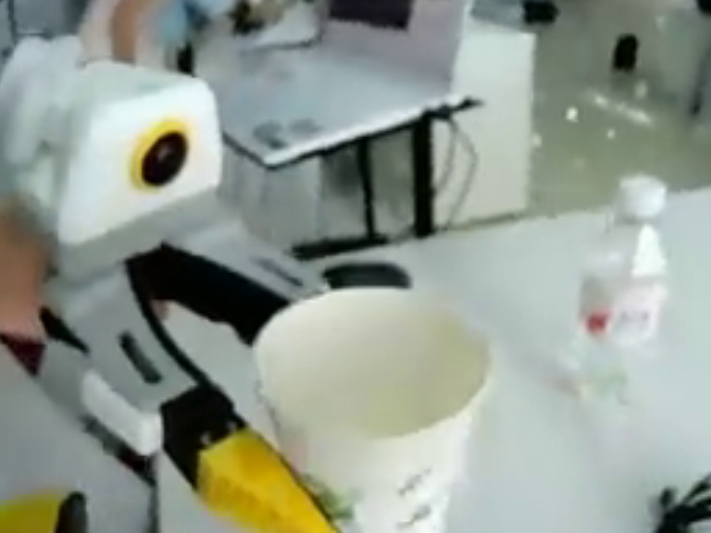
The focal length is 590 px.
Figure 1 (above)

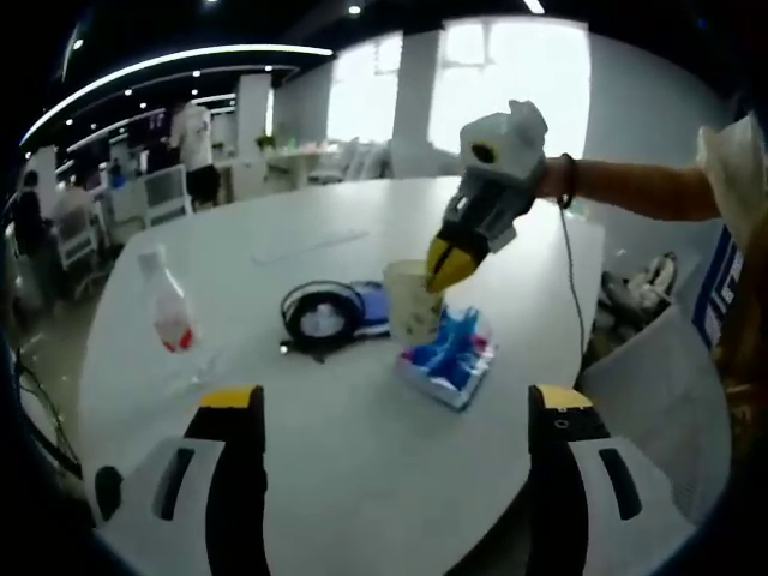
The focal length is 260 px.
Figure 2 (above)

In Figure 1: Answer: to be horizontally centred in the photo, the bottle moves left.
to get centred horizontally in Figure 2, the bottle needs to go right.
